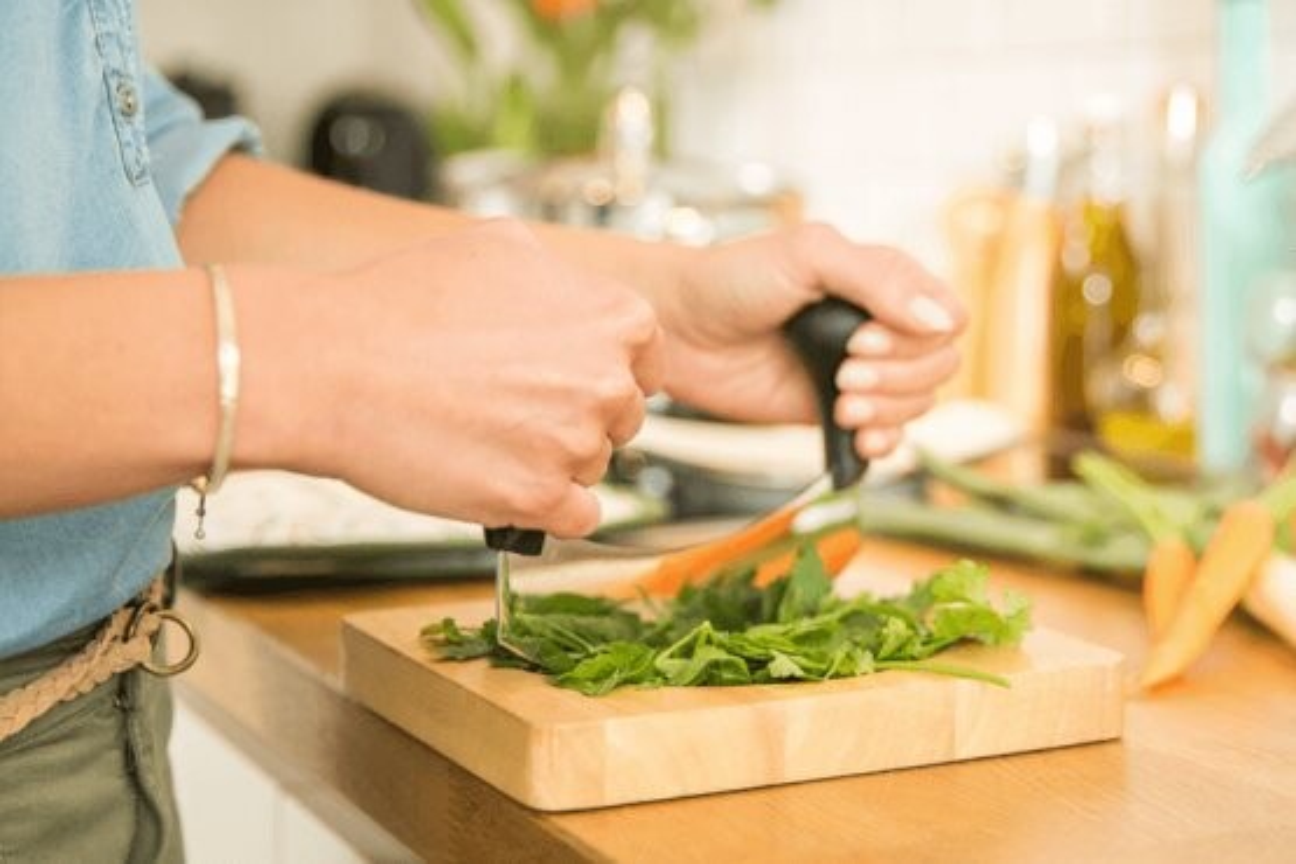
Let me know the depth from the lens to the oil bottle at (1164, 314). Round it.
Its depth is about 2.1 m.
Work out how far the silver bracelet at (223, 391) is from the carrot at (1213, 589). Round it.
Looks like 0.5 m.
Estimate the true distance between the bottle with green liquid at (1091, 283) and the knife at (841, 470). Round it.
Close to 0.7 m.
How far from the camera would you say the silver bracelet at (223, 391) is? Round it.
The camera is 1.2 m from the silver bracelet at (223, 391).
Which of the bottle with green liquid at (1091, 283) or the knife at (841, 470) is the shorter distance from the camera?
That's the knife.
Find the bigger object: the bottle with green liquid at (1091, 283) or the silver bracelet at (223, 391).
my pick is the bottle with green liquid
